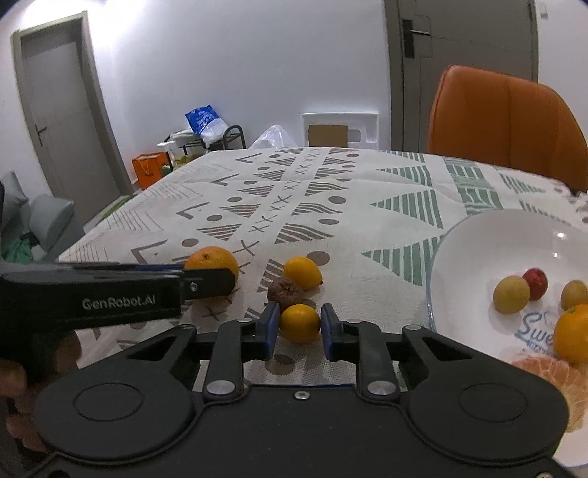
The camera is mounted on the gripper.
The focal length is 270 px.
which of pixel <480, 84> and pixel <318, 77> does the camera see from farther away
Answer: The farther one is pixel <318, 77>.
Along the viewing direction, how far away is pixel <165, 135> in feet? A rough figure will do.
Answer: 7 ft from the camera.
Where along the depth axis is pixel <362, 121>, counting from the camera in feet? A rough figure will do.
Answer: About 5 ft.
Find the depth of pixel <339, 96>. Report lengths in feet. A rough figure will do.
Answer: Maybe 5 ft.
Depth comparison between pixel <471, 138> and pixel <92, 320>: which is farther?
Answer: The more distant is pixel <471, 138>.
